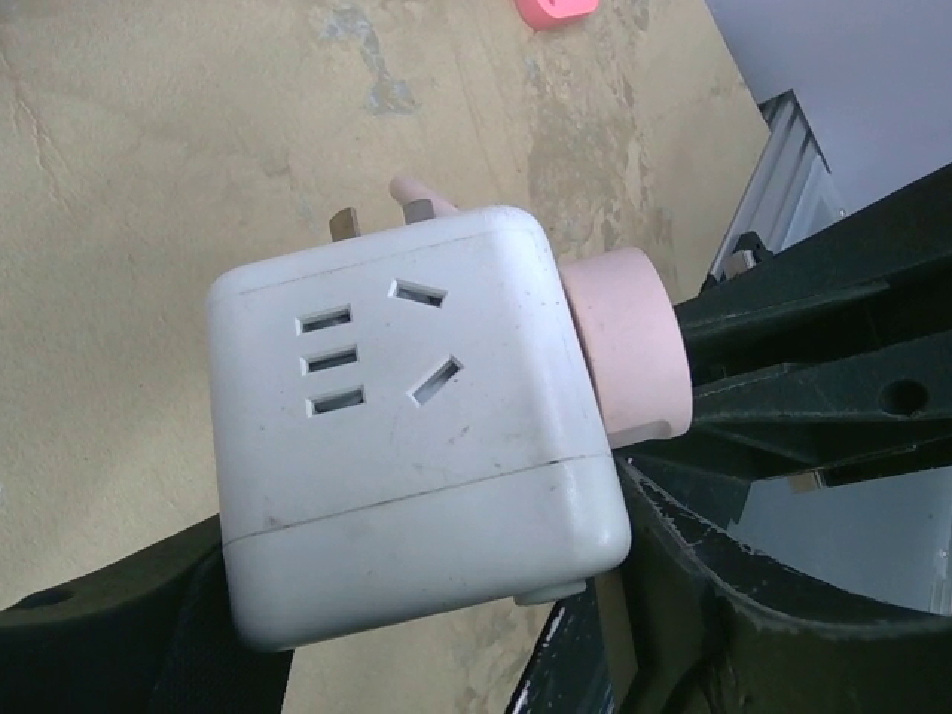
From the camera's view, a person staring at the white cube socket hears 'look at the pale pink block at 616,296'. Which way do they turn, right or left?
right
If the robot must leave behind whichever item appears nearer the bottom of the photo, which of the pale pink block at 616,296 or the white cube socket does it take?
the pale pink block
Approaching the pale pink block at 616,296 to sweep it apart from the white cube socket: come at it from the left or right, in camera terms?
left
If a gradient fades the image to black at its bottom edge, which of the white cube socket or the pale pink block at 616,296 would be dimmed more?
the white cube socket
